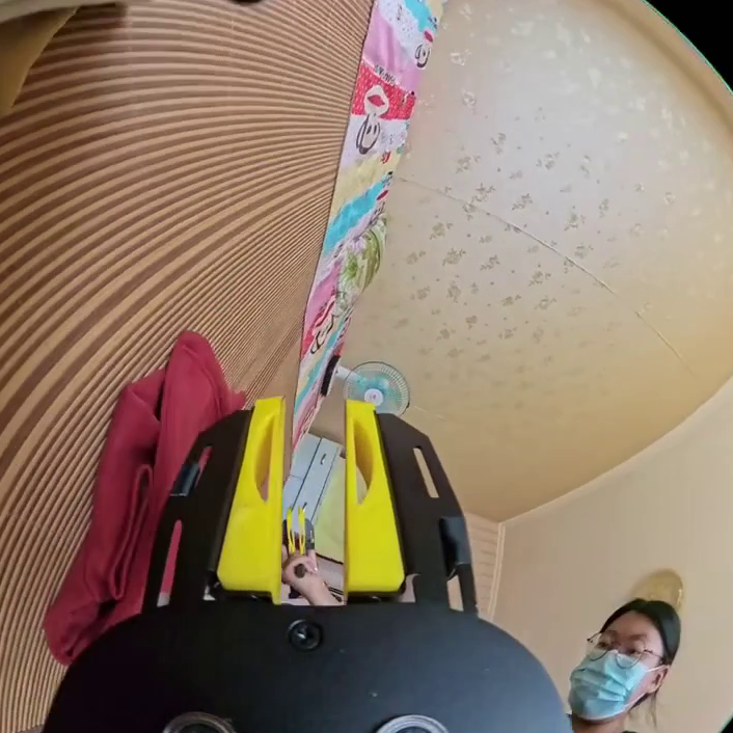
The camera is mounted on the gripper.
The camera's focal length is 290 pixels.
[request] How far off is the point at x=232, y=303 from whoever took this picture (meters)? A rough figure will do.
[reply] 0.28 m.
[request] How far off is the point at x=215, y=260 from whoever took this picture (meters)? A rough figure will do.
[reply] 0.22 m.
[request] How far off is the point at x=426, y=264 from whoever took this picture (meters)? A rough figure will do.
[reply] 1.23 m.
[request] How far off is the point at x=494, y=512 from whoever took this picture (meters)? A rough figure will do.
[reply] 2.75 m.
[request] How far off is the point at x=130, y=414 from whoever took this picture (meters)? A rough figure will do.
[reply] 0.15 m.
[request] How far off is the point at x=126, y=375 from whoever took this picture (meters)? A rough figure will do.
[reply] 0.16 m.
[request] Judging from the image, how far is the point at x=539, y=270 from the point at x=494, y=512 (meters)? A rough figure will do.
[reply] 2.61 m.
